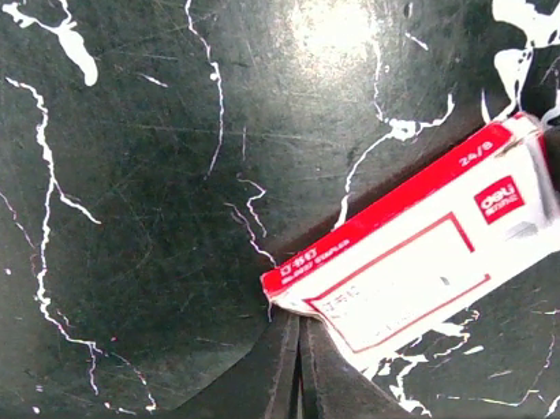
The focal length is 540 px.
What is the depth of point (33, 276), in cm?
12.5
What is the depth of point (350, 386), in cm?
9.1
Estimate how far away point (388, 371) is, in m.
0.173
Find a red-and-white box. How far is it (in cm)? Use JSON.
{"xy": [480, 216], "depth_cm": 12.6}
